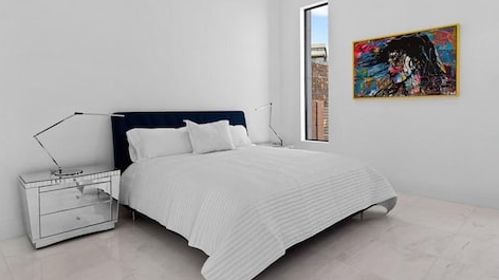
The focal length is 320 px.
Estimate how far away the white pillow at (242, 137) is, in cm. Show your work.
Edges: (236, 124), (243, 147)
Actual span ≈ 30.4 cm
Span in pixels = sqrt((243 - 236)^2 + (147 - 124)^2) = 24 px
Depth = focal length * actual span / span in pixels = 320 * 30.4 / 24 = 405.3 cm
